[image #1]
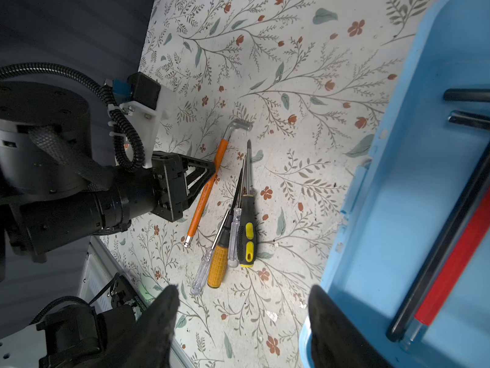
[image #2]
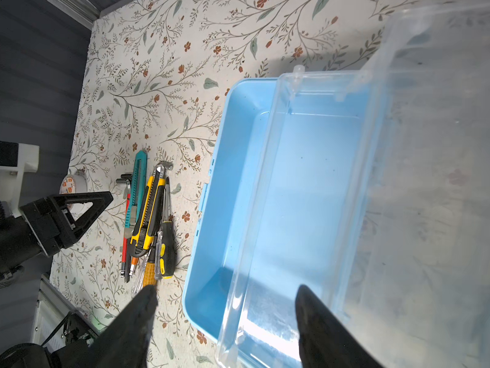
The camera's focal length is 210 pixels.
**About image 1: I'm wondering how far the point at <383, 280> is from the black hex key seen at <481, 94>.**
158 mm

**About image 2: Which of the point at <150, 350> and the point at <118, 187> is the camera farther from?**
the point at <118, 187>

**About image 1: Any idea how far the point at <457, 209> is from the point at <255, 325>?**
237 mm

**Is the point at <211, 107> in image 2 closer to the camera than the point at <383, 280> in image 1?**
no

